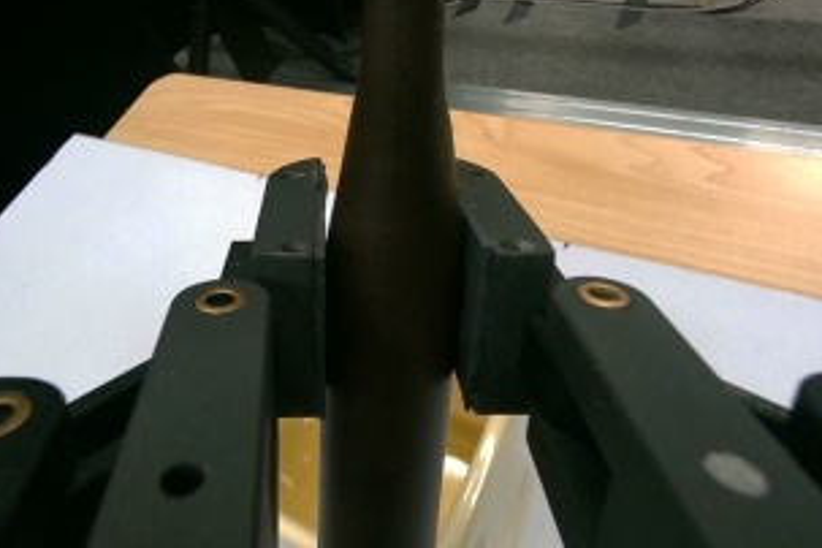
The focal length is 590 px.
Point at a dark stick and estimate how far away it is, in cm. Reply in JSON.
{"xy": [394, 240], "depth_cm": 8.1}
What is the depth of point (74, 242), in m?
0.411
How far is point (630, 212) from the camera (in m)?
0.329
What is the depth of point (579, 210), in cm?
33.9
